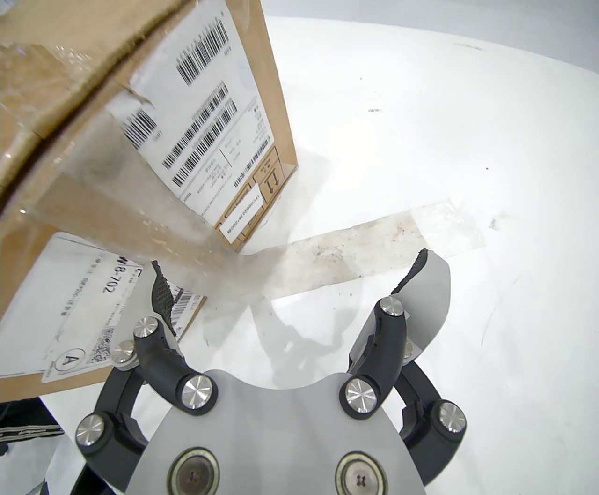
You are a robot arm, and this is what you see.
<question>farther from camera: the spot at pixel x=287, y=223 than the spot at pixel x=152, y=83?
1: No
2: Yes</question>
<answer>2</answer>
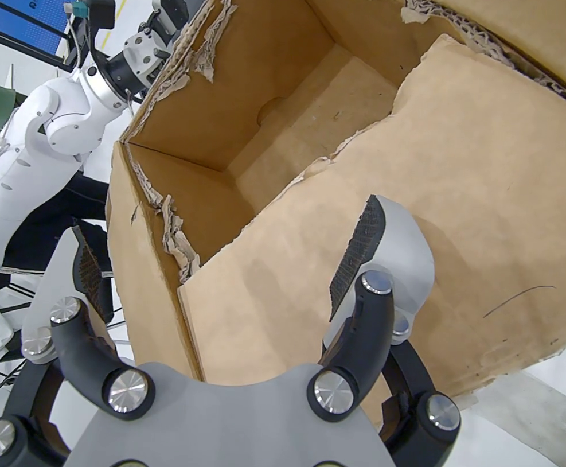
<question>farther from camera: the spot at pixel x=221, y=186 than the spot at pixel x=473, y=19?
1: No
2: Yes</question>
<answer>2</answer>
